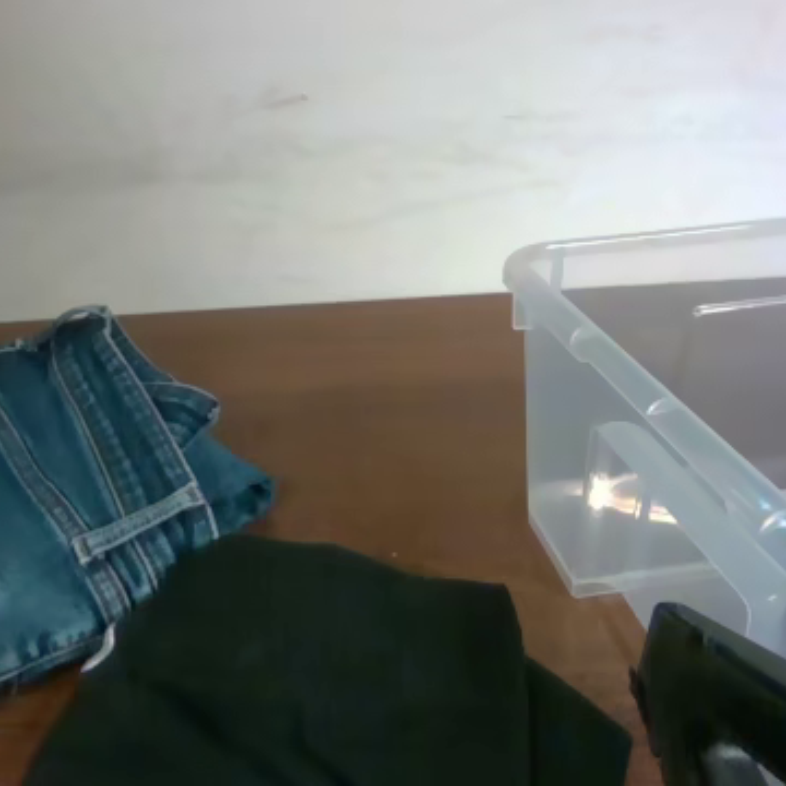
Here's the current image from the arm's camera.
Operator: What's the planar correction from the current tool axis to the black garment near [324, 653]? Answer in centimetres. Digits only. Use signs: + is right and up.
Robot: (0.8, -12.6)
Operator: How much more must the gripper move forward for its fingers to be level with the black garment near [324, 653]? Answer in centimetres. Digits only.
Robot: 11.9
